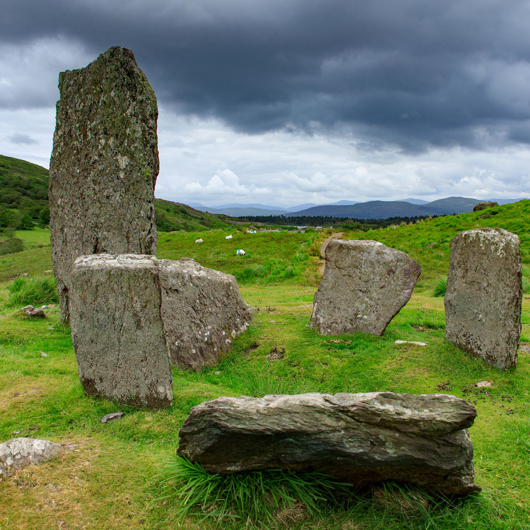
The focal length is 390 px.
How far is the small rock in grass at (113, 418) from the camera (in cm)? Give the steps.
Edge pixels: (101, 418), (122, 415)
Actual size ≈ 25.5 cm
Apparent size = √((122 − 101)² + (418 − 415)²) = 21 px
Distance = focal length × actual size / apparent size = 390 × 25.5 / 21 = 473.6 cm
